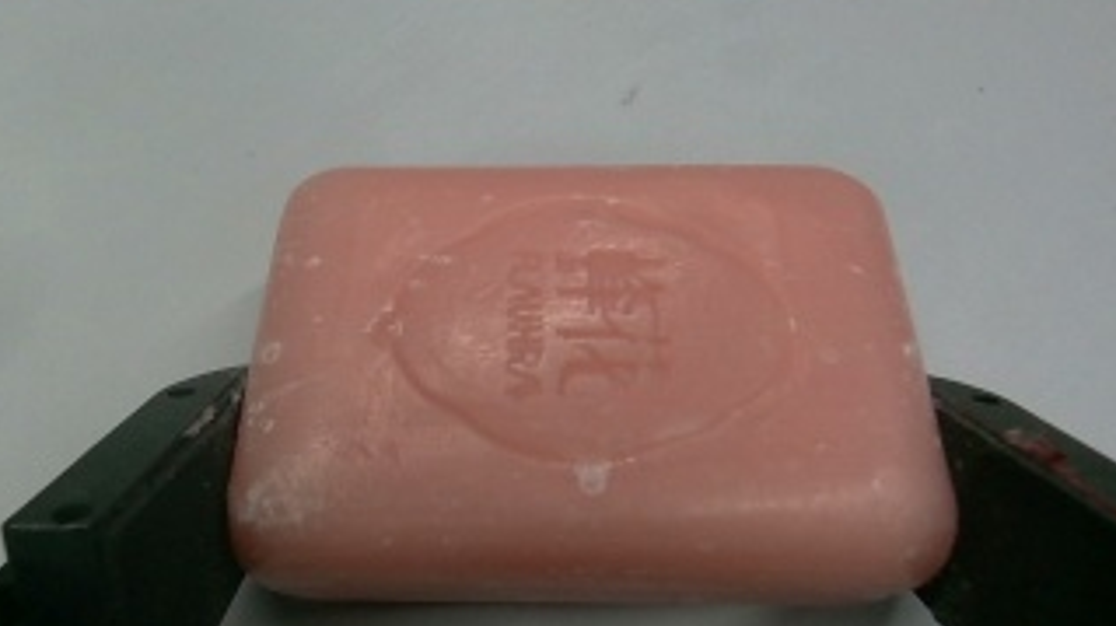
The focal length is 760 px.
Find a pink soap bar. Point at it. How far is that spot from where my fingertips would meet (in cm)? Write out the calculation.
Where the fingertips would meet: at (558, 418), depth ~ 11.4 cm
Pink soap bar: at (589, 400), depth ~ 7.4 cm
Forward = object depth - fingertip depth = 7.4 - 11.4 = -4.0 cm
Right of the fingertips ~ 0.0 cm
Down from the fingertips ~ -0.4 cm
Total distance = sqrt(forward**2 + right**2 + down**2) = sqrt((-4.0)**2 + 0.0**2 + (-0.4)**2) = 4.0 cm
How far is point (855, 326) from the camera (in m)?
0.078
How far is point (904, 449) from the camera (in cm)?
7.2
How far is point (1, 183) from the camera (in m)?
0.132
